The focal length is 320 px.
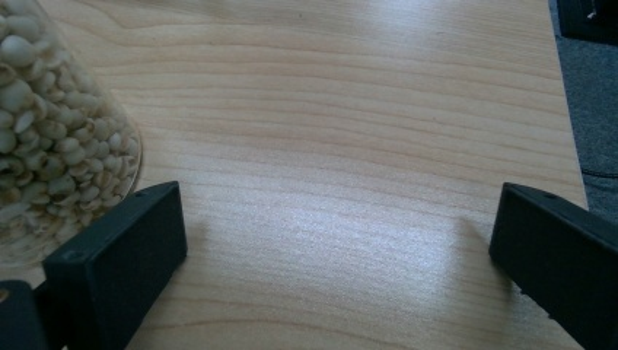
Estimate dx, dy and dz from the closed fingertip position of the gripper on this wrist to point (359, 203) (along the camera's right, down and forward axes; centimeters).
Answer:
(0.8, 0.3, -0.8)

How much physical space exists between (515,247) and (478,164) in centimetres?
4.1

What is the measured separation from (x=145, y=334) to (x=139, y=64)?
10.5 cm

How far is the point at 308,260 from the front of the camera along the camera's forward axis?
3.80 inches

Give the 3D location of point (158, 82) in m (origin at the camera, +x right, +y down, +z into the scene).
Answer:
(-0.061, -0.038, 0.128)

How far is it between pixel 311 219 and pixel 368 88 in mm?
59

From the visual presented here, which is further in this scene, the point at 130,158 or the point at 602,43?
the point at 602,43

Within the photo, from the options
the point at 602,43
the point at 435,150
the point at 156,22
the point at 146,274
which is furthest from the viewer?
the point at 602,43

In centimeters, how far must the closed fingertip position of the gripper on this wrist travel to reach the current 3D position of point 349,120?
2.9

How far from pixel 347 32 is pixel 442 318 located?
0.118 metres

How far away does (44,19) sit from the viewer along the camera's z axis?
0.248 ft

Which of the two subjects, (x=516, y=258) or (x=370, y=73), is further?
(x=370, y=73)

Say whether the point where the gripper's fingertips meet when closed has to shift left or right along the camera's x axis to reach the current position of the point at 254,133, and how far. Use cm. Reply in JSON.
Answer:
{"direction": "left", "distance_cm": 2.9}

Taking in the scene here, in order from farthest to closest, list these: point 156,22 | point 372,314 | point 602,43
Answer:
point 602,43 > point 156,22 > point 372,314

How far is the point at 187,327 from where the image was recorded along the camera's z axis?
0.290ft

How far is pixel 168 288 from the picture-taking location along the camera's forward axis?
0.305 feet

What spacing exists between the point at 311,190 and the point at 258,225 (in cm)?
2.1

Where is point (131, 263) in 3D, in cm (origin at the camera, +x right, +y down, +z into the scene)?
(-3.5, 1.8, 6.3)

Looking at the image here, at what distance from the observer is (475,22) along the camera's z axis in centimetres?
14.5

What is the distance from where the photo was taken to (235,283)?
0.094 meters

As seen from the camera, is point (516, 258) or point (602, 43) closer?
point (516, 258)

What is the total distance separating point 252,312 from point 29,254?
6.5cm

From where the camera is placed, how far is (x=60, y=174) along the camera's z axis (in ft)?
0.260

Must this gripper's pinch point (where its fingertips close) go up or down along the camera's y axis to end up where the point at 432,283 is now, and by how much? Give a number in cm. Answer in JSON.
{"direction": "down", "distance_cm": 2.6}

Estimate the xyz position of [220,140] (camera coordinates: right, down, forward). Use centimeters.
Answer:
(-3.2, -1.2, 11.6)

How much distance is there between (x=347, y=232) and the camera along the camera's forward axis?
0.330ft

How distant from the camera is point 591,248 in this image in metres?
0.061
